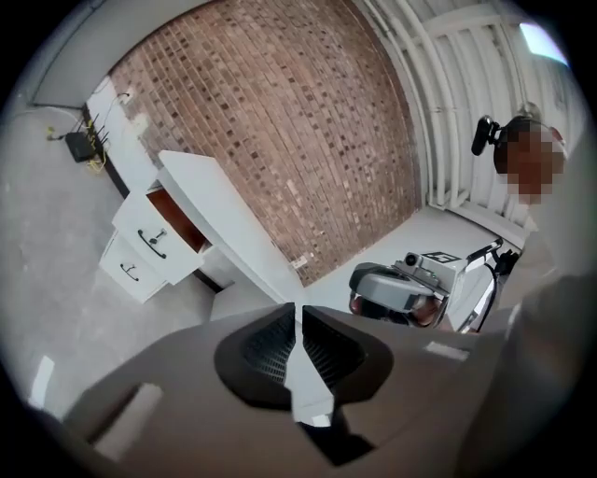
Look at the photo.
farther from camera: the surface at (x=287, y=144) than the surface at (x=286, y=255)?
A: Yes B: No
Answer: B: No
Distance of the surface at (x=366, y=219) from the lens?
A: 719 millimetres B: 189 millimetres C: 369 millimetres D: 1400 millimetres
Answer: D: 1400 millimetres
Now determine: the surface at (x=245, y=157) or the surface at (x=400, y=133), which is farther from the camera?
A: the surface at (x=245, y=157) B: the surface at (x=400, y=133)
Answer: B: the surface at (x=400, y=133)
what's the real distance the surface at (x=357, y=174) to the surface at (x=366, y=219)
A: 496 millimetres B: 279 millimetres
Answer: A: 496 millimetres
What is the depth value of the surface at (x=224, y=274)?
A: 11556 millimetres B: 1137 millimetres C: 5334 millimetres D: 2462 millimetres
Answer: B: 1137 millimetres
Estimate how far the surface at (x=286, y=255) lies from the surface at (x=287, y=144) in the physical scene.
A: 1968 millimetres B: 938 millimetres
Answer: B: 938 millimetres
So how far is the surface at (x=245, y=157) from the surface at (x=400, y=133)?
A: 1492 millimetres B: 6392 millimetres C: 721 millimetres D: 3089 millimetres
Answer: A: 1492 millimetres
